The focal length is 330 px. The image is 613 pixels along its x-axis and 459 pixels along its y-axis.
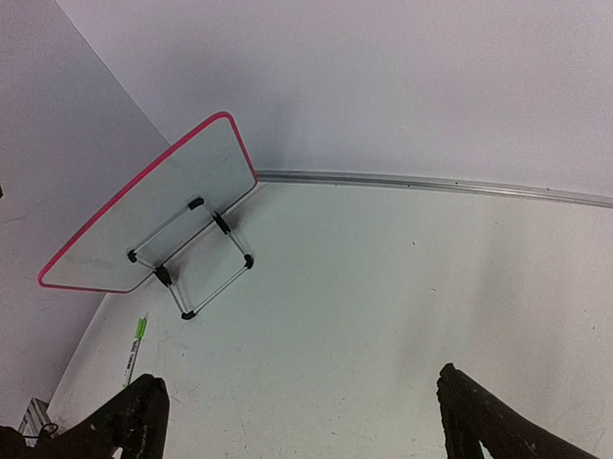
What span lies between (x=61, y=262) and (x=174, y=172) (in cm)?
19.2

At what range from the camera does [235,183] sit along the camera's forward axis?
1.757 ft

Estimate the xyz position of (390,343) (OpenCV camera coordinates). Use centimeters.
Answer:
(11.1, 13.7, 37.5)

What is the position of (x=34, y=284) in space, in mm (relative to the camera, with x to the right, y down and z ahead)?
(-582, 118, 556)

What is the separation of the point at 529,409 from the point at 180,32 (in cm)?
72.6

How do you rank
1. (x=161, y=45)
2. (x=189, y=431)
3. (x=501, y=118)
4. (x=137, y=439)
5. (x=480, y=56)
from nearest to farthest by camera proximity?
(x=137, y=439) → (x=480, y=56) → (x=501, y=118) → (x=189, y=431) → (x=161, y=45)

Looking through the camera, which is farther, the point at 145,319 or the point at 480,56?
the point at 145,319

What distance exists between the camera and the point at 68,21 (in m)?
0.517

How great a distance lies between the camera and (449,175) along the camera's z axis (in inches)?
19.24

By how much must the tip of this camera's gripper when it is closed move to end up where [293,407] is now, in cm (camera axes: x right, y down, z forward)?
(-0.9, 17.1, 28.0)

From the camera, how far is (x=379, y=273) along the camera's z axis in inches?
17.31

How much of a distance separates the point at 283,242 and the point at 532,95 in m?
0.434

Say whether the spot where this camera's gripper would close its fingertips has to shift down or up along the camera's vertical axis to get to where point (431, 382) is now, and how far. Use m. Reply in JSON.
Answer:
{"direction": "down", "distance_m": 0.121}

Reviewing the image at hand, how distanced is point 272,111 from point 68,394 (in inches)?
29.11

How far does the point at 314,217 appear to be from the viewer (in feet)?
1.814

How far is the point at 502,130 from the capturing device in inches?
14.69

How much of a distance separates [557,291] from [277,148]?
0.542 meters

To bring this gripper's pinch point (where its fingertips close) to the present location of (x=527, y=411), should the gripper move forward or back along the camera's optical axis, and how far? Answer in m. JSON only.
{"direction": "forward", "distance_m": 0.161}

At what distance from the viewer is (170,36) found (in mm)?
485

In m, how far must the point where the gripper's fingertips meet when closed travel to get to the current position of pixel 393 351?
0.310

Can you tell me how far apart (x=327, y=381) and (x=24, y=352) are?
679 mm

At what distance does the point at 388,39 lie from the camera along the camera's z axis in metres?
0.349

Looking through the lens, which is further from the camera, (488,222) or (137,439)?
(488,222)

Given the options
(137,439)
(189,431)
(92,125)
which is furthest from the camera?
(92,125)

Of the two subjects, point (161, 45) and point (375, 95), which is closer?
point (375, 95)

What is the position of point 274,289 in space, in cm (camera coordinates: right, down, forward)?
(-3.7, 9.0, 49.8)

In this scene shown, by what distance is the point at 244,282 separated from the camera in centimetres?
53.2
